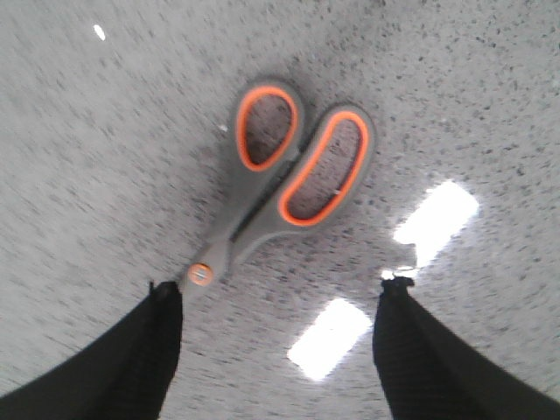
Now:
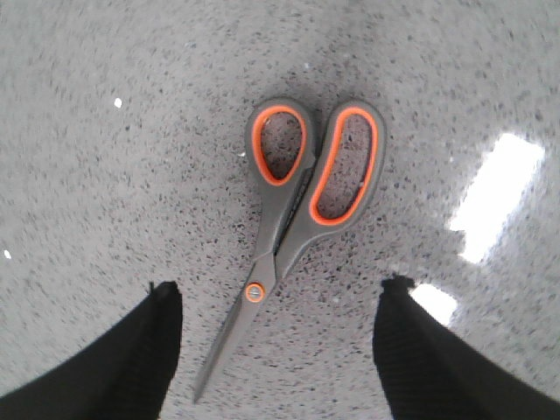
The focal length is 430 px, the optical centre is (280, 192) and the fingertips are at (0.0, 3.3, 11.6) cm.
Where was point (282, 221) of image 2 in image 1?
[248, 208]
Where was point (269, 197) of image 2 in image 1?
[241, 180]
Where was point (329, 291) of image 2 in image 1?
[277, 291]
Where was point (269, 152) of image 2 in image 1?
[252, 133]
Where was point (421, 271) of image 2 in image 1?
[372, 293]
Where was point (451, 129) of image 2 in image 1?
[436, 161]
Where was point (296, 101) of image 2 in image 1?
[293, 88]
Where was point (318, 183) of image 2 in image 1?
[295, 179]
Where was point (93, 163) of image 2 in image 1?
[54, 89]
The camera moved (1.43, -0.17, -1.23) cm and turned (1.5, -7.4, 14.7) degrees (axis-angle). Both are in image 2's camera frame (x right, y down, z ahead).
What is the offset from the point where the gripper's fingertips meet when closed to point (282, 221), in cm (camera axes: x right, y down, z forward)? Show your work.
Same point in image 1: (248, 208)
Lens distortion: small
With the camera's turn undone = (248, 208) rotated by (-1.5, 7.4, -14.7) degrees = (310, 220)
Disparity in x = 310 − 282 = 28 px
Pixels from centre = 310 − 280 = 30 px
Depth = (focal length × move right − pixels from centre × move ahead) / disparity = (430 × 1.43 − 30 × (-1.23)) / 28 = (614.9 − (-36.9)) / 28 = 651.8 / 28 = 23.3 cm
Right of the camera = (x − centre x) × depth / focal length = (282 − 280) × 23.3 / 430 = 0.1 cm
Down from the camera = (y − centre y) × depth / focal length = (221 − 192) × 23.3 / 430 = 1.6 cm
Offset = (right, down, depth) − fingertips = (0.1, 1.6, 23.3) − (0.0, 3.3, 11.6) = (0.1, -1.7, 11.7) cm
Between the fingers? no
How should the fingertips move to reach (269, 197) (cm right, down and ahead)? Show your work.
Same point in image 1: (241, 180)
Lens distortion: small
With the camera's turn undone = (241, 180) rotated by (-1.5, 7.4, -14.7) degrees = (296, 194)
Disparity in x = 296 − 269 = 27 px
Pixels from centre = 296 − 280 = 16 px
Depth = (focal length × move right − pixels from centre × move ahead) / disparity = (430 × 1.43 − 16 × (-1.23)) / 27 = (614.9 − (-19.68)) / 27 = 634.58 / 27 = 23.5 cm
Right of the camera = (x − centre x) × depth / focal length = (269 − 280) × 23.5 / 430 = -0.6 cm
Down from the camera = (y − centre y) × depth / focal length = (197 − 192) × 23.5 / 430 = 0.3 cm
Offset = (right, down, depth) − fingertips = (-0.6, 0.3, 23.5) − (0.0, 3.3, 11.6) = (-0.6, -3.0, 11.9) cm
Between the fingers? no
